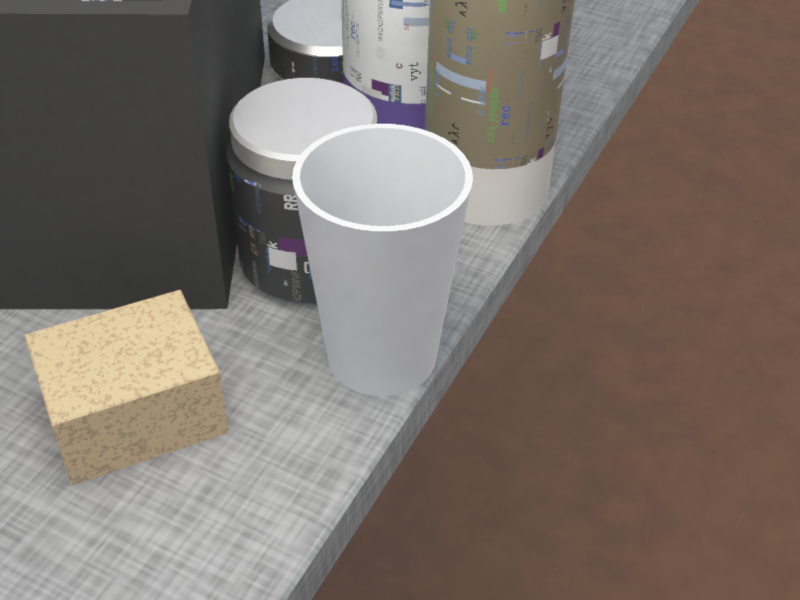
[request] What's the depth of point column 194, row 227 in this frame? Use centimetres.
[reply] 52.0 cm.
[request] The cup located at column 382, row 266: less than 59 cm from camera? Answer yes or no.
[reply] Yes.
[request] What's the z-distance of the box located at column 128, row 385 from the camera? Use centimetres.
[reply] 46.0 cm.
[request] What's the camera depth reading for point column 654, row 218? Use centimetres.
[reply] 207.7 cm.
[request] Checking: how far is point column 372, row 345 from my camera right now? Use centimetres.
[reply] 48.6 cm.
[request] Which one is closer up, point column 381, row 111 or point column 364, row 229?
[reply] Point column 364, row 229.
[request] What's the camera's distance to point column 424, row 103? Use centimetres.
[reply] 63.4 cm.
